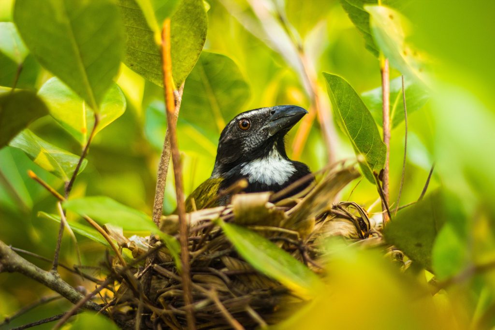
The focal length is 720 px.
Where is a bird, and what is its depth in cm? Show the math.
Location: (253, 157)
Opposite edges: (187, 211), (306, 110)
Apparent size = sqrt((306 - 187)**2 + (211 - 110)**2) = 156 px
Real size ~ 9.6 cm
Distance from the camera = focal length * real size / apparent size = 720 * 9.6 / 156 = 44.3 cm
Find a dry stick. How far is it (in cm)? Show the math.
Location: (386, 132)
Opposite edges: (385, 58), (386, 222)
Apparent size = sqrt((386 - 385)**2 + (222 - 58)**2) = 164 px
Real size ~ 7.9 cm
Distance from the camera = focal length * real size / apparent size = 720 * 7.9 / 164 = 34.7 cm
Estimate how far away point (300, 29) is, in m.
0.47
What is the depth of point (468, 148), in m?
0.22
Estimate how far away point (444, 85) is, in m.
0.22
